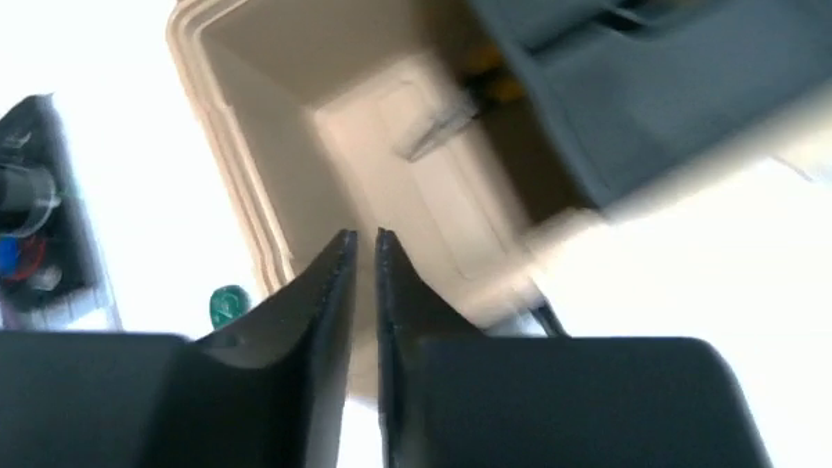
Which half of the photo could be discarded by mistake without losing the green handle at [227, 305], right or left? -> right
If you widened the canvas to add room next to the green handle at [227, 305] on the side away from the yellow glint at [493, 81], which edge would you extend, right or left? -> left
